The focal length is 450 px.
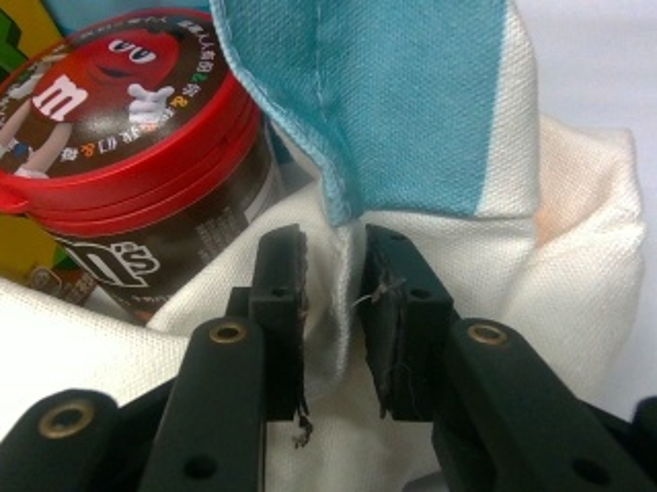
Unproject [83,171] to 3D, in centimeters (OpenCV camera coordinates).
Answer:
(-4.7, -1.4, 8.1)

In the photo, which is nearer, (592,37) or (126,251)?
(126,251)

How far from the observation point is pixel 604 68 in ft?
0.672

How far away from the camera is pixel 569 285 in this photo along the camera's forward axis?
0.351ft

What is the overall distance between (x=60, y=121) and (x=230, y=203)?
0.040 metres

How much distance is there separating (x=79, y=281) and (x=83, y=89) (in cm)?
8.1

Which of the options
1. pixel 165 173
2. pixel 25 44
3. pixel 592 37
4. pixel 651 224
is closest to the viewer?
pixel 165 173

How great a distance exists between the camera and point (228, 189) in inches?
4.03

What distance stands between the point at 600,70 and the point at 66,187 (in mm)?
218

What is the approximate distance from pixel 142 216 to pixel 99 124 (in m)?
0.020

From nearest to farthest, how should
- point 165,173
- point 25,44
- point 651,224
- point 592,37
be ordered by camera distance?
point 165,173, point 25,44, point 651,224, point 592,37

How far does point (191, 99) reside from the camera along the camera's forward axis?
0.089 meters

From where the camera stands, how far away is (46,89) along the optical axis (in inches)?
3.73

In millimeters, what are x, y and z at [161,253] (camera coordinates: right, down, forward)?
(-39, 2, 102)

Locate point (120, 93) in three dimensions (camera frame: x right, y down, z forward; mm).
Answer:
(-44, -32, 91)

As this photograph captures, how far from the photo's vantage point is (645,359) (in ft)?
0.428

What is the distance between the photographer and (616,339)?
0.108 metres

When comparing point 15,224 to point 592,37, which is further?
point 592,37

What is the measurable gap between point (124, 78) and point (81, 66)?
0.015m

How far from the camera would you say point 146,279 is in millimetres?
108

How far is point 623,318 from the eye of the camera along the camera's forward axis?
108 millimetres
